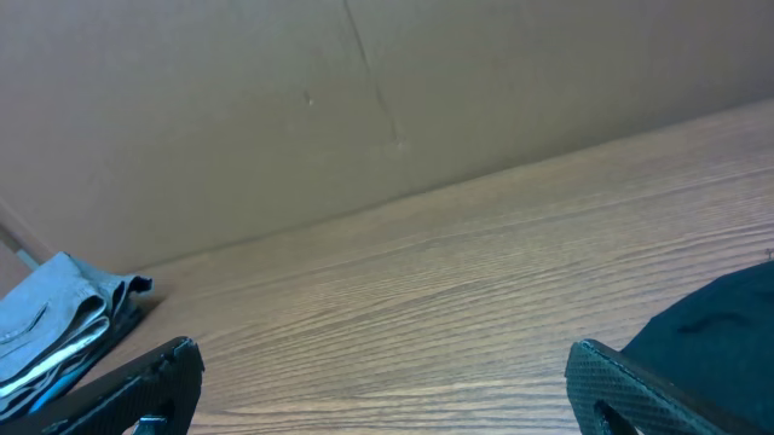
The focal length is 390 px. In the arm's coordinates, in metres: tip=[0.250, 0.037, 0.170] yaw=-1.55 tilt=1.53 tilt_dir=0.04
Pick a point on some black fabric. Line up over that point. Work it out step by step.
Black fabric: pixel (703, 344)
Going straight down, the gripper lands: below the image
Error right in the image: about 0.152 m
Error up in the image: about 0.119 m
Image right, in the arm's axes = (cos(yaw), sin(yaw)) = (cos(-1.55), sin(-1.55)) = (0.021, -1.000)
Image up, in the arm's axes = (-sin(yaw), cos(yaw)) = (1.000, 0.021)
Move = error right * image right + error up * image up = 0.152 * (0.021, -1.000) + 0.119 * (1.000, 0.021) = (0.122, -0.150) m
Target = tip + move = (0.250, 0.037) + (0.122, -0.150) = (0.372, -0.113) m
Length of the move = sqrt(0.122^2 + (-0.150)^2) = 0.193 m
Lined up already (within 0.02 m)? 0.193 >= 0.02, so no
